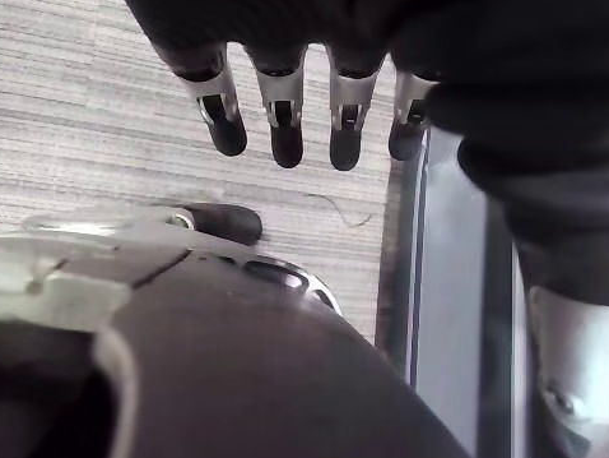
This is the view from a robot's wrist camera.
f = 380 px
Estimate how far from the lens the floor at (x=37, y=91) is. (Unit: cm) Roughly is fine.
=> Estimated at 57 cm.
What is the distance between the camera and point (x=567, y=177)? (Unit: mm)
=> Roughly 59 mm.
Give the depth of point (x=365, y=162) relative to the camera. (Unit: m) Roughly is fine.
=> Looks like 0.65 m.
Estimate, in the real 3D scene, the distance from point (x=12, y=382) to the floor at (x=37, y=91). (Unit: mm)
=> approx 629 mm
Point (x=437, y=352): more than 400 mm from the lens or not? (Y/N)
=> Y
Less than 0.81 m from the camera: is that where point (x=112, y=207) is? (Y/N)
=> Y
